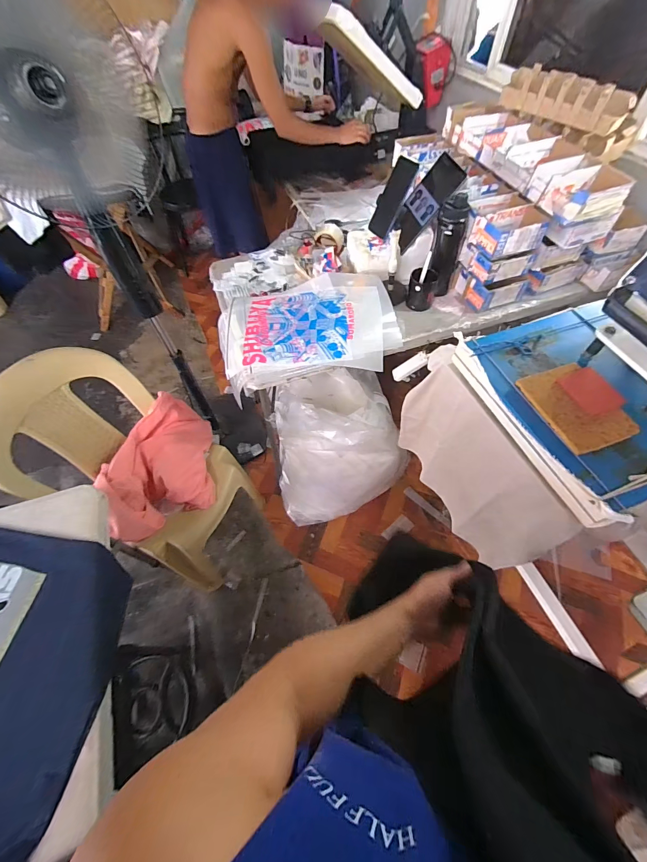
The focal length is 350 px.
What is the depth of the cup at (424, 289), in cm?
107.5
